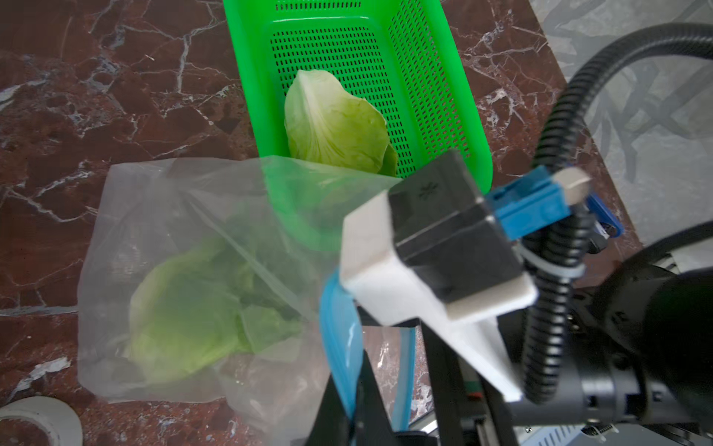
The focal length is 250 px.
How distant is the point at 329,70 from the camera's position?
38.3 cm

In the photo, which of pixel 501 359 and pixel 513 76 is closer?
pixel 501 359

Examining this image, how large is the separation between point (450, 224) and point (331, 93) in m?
0.26

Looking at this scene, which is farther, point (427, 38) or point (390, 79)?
point (390, 79)

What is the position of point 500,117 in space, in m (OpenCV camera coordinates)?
(0.265, -0.177, 0.454)

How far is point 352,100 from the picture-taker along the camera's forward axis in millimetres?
272

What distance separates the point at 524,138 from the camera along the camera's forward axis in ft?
1.50

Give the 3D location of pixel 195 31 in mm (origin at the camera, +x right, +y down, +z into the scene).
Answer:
(-225, -251, 352)

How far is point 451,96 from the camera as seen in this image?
32.9cm

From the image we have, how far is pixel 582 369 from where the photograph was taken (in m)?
0.10

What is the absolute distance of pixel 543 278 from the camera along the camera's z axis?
0.267 feet

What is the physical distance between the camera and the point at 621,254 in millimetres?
464

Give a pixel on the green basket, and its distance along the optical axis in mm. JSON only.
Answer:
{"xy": [424, 97], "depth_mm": 370}

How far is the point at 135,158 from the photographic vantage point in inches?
12.11

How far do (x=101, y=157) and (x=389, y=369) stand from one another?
1.429ft

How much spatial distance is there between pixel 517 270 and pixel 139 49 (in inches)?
18.85

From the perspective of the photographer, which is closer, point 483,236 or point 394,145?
point 483,236

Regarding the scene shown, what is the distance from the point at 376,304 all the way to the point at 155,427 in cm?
34.8

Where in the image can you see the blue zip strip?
(339, 328)
